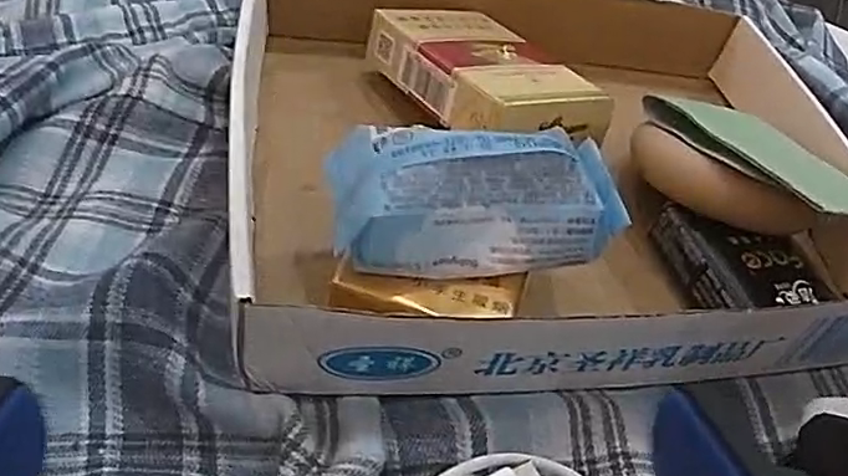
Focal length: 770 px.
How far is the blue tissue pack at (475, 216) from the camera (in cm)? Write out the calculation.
Actual size: about 4.2 cm
Opposite edges: (475, 278), (477, 130)
Size in the image = sqrt((477 - 475)^2 + (278 - 130)^2) = 148 px
Distance from the camera = focal length * actual size / size in the image = 770 * 4.2 / 148 = 21.9 cm
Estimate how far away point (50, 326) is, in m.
0.192
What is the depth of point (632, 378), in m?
0.210
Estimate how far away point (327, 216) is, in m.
0.255
